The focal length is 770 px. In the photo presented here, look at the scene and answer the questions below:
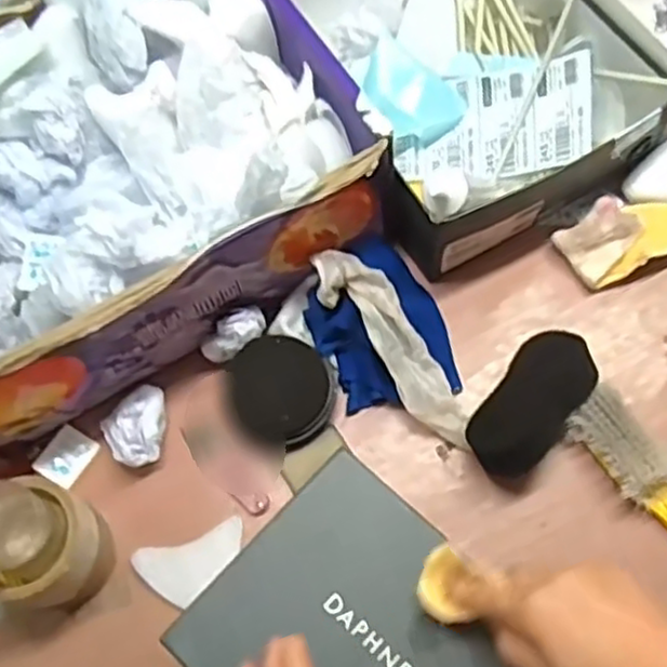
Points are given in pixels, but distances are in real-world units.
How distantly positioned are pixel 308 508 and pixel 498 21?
50.1 centimetres

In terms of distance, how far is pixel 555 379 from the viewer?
618mm

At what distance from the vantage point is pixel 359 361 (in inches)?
25.79

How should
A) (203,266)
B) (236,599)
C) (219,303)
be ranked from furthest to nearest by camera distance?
(219,303)
(203,266)
(236,599)

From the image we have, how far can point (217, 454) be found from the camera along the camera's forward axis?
0.65 m

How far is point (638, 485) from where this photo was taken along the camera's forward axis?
581 mm

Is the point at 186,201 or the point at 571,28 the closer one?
the point at 186,201

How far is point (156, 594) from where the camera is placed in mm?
605

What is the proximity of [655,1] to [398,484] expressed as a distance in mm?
465

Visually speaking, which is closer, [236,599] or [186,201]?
[236,599]

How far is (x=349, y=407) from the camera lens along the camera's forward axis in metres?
0.66

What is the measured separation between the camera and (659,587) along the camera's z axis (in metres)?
0.57

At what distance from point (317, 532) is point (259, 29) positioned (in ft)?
1.40

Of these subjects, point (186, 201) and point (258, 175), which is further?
point (186, 201)

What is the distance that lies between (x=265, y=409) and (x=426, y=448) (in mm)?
139

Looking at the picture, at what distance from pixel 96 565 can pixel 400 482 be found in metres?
0.25

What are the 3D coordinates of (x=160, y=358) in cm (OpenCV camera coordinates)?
(-14.5, 2.2, 66.0)

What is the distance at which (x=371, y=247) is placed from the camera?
0.69 metres

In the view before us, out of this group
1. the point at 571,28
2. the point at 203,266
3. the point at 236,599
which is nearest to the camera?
the point at 236,599

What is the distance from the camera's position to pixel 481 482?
0.63m

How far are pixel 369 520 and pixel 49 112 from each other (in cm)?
41.4

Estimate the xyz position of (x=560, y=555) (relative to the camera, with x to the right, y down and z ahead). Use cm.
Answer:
(18.2, 17.8, 60.0)

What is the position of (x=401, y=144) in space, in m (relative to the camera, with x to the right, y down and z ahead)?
(0.066, -0.180, 0.749)
